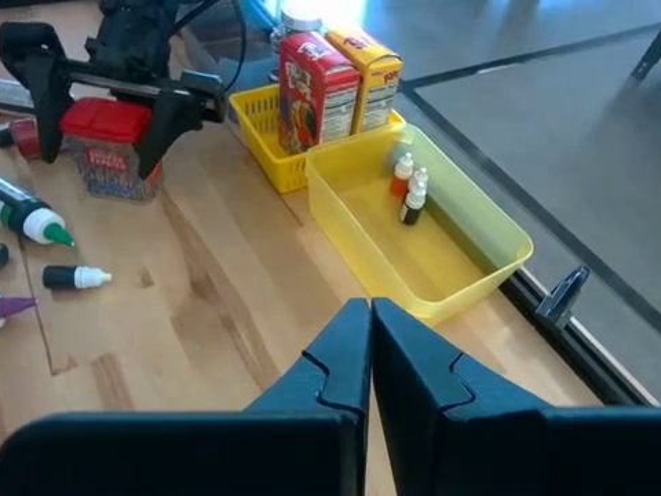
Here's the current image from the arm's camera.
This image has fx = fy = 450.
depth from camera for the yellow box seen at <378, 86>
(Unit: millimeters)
408 mm

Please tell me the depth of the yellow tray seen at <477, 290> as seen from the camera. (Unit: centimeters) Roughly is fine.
34 cm

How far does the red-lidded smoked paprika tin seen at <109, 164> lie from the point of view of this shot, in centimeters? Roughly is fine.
39 cm

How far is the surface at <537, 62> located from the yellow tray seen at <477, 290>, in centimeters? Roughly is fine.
257 cm

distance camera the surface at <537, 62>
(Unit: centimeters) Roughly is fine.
244 cm

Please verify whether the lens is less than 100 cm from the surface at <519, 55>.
Nope

